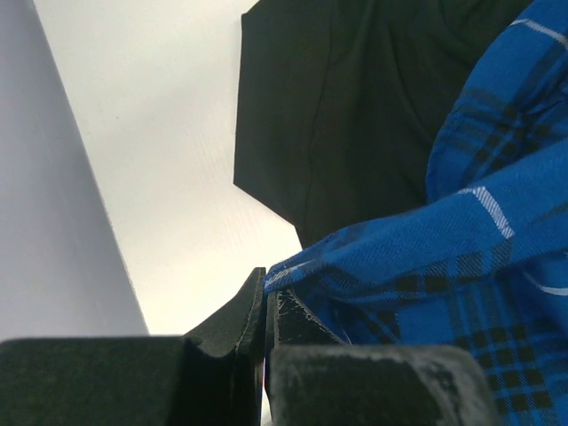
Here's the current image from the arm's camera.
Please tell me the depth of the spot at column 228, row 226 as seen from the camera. About 30.6 centimetres.
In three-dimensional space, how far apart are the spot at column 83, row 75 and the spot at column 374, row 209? About 31.2 centimetres.
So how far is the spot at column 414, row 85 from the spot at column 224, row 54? About 16.1 centimetres.
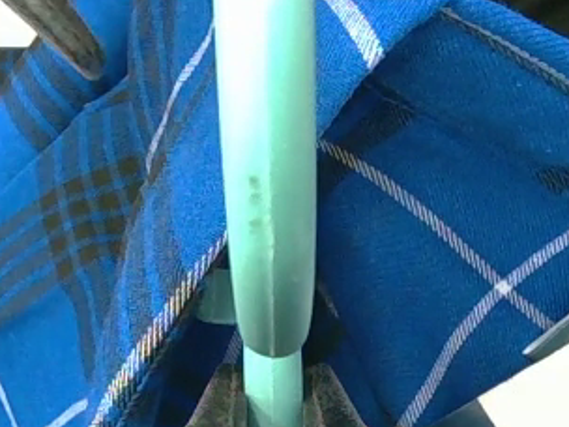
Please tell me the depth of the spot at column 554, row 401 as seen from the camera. About 15.8 centimetres.
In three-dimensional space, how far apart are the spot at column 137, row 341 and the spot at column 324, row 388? About 3.3 centimetres.
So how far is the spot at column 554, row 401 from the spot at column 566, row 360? About 0.9 centimetres.
